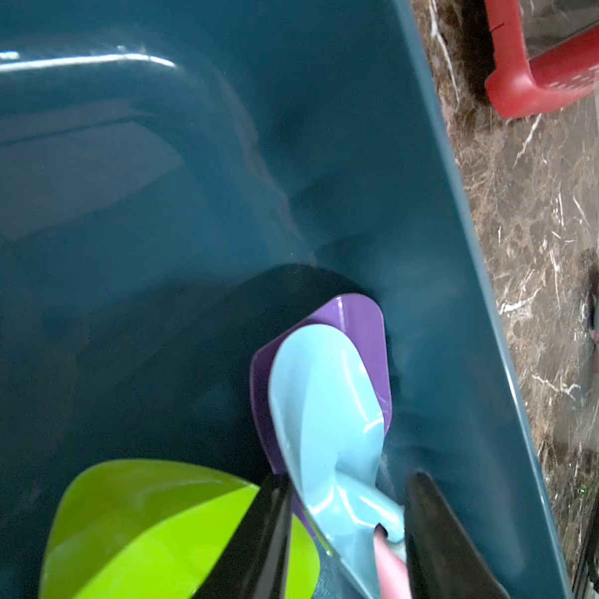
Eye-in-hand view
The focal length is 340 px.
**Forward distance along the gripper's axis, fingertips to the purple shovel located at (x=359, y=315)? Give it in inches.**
~2 in

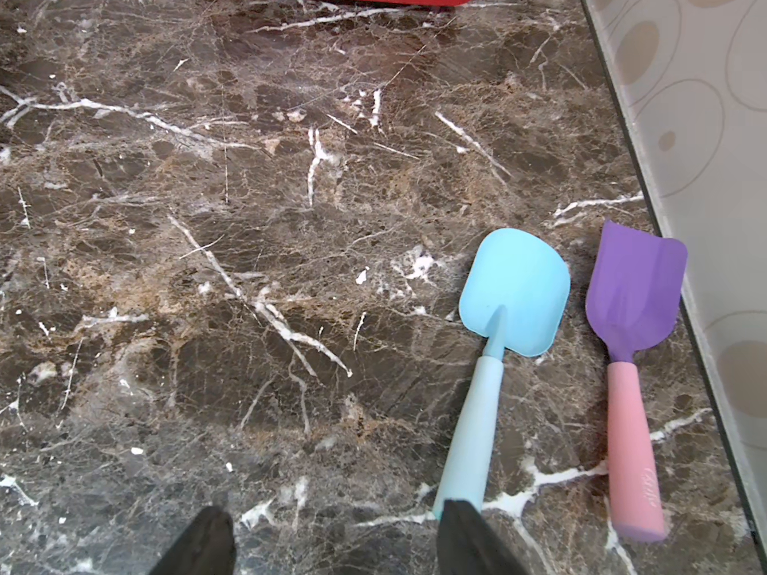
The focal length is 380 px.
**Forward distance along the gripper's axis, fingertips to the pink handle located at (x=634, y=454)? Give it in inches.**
~4 in

